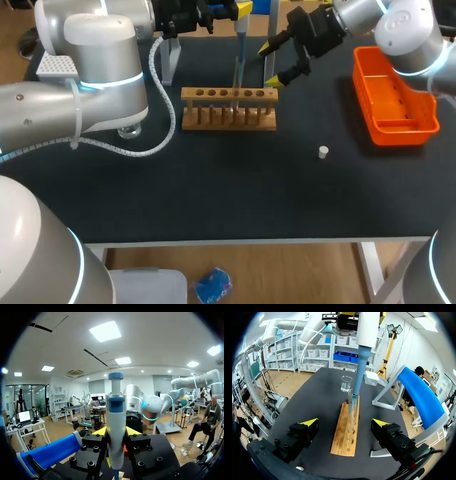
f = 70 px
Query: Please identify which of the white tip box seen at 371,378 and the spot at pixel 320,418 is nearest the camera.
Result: spot at pixel 320,418
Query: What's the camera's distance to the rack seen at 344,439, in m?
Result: 0.171
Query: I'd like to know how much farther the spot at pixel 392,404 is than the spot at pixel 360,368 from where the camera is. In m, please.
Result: 0.331
